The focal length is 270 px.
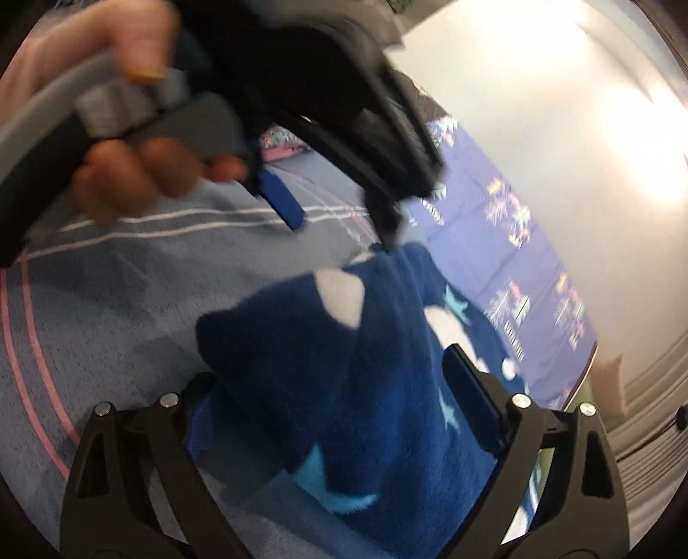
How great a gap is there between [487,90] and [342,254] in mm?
1593

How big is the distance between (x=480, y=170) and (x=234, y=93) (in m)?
1.317

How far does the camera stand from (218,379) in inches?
3.31

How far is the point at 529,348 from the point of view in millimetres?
818

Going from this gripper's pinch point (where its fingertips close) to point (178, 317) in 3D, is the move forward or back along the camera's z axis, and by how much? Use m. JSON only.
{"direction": "back", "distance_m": 0.031}

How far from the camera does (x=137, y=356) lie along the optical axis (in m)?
0.075

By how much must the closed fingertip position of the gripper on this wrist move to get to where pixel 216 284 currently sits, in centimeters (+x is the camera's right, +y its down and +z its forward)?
(-6.6, -3.1, -0.6)

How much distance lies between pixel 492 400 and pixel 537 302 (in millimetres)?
1144

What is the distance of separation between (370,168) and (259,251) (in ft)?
0.314

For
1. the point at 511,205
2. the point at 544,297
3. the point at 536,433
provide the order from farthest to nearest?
the point at 511,205 → the point at 544,297 → the point at 536,433

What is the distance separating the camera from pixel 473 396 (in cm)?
7.9

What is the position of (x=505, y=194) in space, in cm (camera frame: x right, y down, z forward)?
(78.5, -38.8, 107.8)

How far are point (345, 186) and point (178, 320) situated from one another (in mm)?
376

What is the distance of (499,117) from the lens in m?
1.095

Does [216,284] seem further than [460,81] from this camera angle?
No

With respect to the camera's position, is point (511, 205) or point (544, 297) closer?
point (544, 297)

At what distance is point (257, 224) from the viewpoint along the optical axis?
17.9 cm

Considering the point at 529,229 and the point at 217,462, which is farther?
the point at 529,229

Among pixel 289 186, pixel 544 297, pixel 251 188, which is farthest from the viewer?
pixel 544 297

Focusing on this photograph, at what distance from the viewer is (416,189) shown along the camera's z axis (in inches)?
3.76

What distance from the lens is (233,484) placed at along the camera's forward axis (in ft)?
0.235

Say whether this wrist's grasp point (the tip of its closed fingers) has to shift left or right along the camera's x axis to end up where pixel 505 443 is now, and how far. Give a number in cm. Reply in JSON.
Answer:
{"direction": "right", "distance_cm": 4.6}

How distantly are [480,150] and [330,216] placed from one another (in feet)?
4.165

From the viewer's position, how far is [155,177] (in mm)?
62

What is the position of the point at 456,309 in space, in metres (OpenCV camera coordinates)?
(0.123, 0.040, 0.272)

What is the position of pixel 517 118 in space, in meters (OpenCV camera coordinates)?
(0.964, -0.866, 1.049)

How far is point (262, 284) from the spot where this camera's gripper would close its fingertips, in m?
0.060
